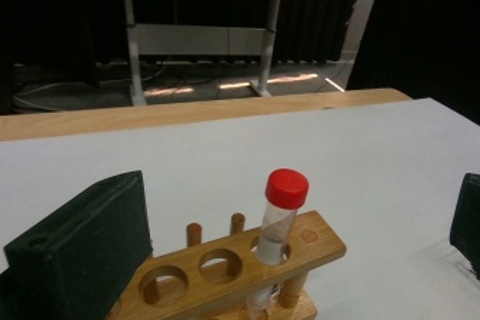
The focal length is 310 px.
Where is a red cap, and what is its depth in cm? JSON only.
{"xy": [287, 182], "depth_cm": 15.3}
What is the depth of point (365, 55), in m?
1.543
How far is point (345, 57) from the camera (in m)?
2.798
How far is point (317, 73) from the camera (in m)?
2.452
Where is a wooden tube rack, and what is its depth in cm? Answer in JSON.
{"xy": [180, 303], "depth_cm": 14.4}
